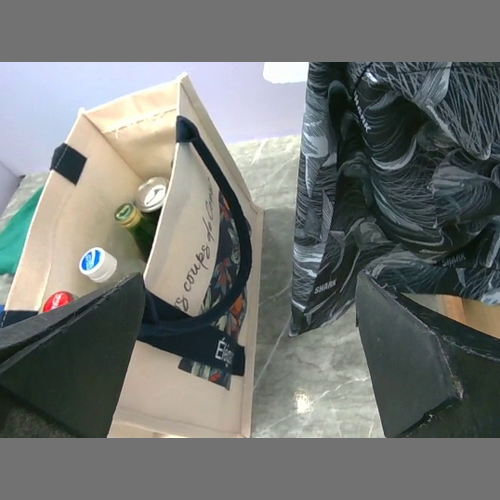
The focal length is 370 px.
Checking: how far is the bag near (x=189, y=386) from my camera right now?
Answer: 35.6cm
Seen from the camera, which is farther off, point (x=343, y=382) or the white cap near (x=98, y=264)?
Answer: point (x=343, y=382)
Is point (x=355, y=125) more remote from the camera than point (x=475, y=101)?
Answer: yes
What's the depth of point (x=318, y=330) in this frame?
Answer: 47.3cm
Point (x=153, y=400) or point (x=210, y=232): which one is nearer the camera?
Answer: point (x=153, y=400)
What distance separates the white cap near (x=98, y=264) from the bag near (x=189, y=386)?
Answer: 14.9cm
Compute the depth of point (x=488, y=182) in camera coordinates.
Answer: 29.7cm
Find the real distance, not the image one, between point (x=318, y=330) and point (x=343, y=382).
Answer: 7.0cm
